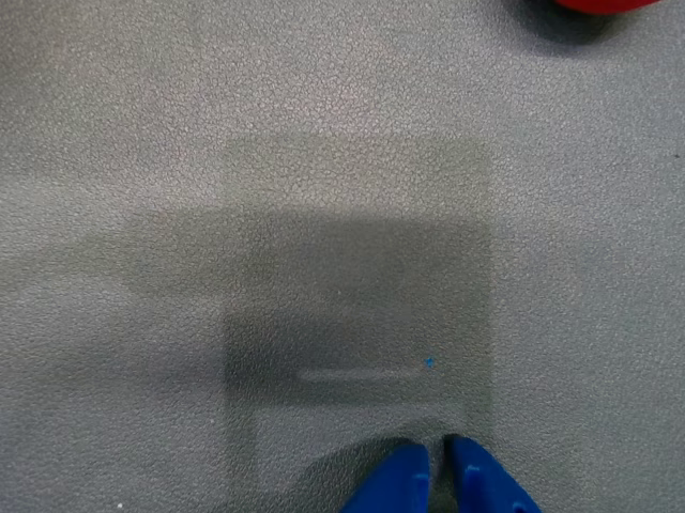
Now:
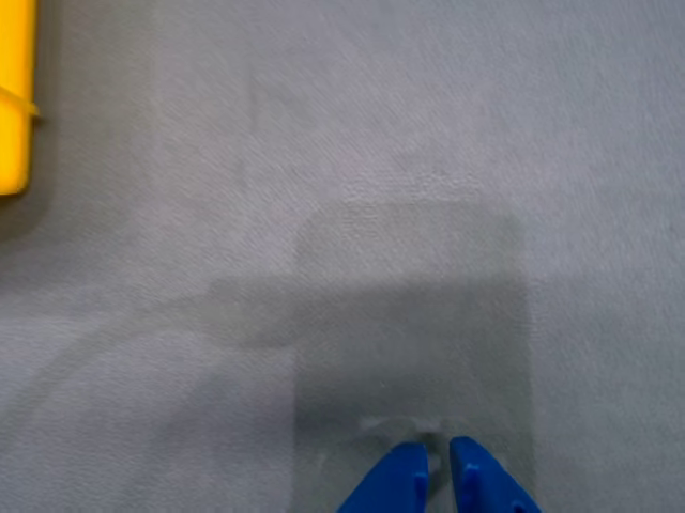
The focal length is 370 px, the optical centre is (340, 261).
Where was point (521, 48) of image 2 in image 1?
out of view
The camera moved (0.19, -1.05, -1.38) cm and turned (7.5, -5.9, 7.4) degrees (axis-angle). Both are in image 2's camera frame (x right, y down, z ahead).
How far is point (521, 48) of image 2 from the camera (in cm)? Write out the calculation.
In image 1: out of view, so can't triangulate
Estimated depth ~ 12.2 cm
